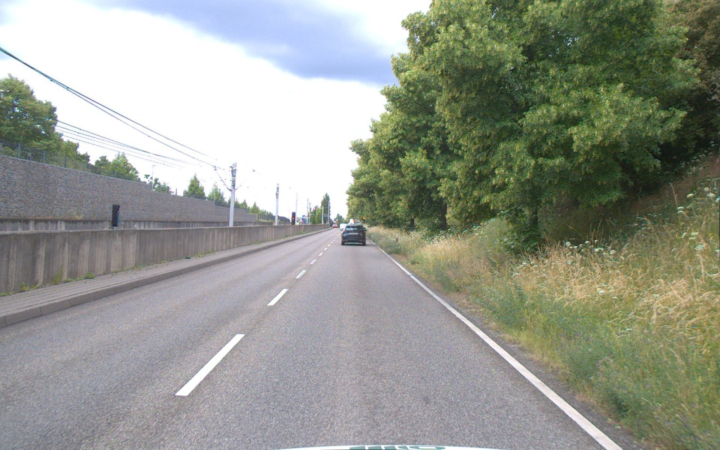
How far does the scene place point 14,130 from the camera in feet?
172

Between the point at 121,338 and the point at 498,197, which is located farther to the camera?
the point at 498,197

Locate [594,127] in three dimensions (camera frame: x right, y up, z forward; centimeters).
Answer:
(436, 170, 1153)

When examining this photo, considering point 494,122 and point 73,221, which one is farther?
point 73,221

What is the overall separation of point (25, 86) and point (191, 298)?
5285cm

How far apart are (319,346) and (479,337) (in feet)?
7.78

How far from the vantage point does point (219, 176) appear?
53.2m

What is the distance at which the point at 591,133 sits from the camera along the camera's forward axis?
1119cm

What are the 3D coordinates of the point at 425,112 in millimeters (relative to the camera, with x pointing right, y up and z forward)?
(2773, 4831, 28171)

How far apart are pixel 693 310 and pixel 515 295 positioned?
14.4 feet

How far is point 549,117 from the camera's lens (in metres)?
11.6

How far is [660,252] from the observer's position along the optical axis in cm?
1070

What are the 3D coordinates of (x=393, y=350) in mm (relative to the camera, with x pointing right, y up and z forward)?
(335, -1507, 7449)

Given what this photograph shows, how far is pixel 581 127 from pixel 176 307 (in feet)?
27.0

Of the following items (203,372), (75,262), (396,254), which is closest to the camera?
(203,372)

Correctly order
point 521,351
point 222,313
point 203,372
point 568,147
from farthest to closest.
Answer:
point 568,147 → point 222,313 → point 521,351 → point 203,372

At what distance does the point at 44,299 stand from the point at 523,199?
30.2ft

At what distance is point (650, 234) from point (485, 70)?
468 centimetres

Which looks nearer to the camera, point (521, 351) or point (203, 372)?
point (203, 372)

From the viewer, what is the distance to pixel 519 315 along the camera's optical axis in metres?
9.28

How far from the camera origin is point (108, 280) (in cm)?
1385

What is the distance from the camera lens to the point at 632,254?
1132 centimetres

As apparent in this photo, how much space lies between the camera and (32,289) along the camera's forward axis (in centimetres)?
1122
